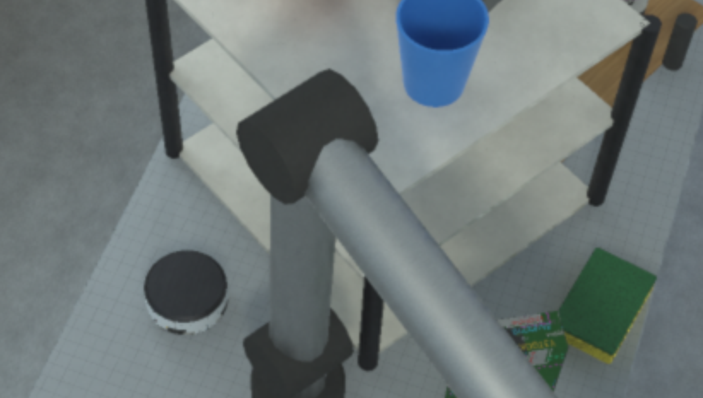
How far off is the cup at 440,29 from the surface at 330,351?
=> Approx. 31 centimeters.
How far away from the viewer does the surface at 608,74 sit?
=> Approx. 166 centimeters.
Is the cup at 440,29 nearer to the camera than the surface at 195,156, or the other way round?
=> The cup at 440,29.
